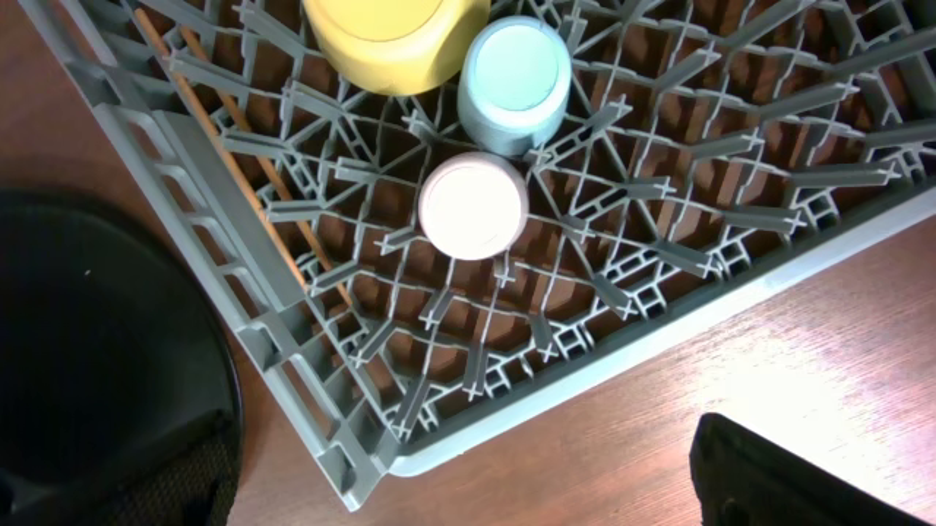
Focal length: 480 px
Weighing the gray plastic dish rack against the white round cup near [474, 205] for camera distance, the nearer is the white round cup.
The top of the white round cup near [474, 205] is 109 millimetres above the tabletop.
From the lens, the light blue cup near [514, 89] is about 255 millimetres away.
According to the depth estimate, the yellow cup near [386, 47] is 270 millimetres from the camera.
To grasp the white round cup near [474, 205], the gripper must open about 60 millimetres.
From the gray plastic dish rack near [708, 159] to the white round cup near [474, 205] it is 198 millimetres.
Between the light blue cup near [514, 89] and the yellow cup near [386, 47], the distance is 79 millimetres.
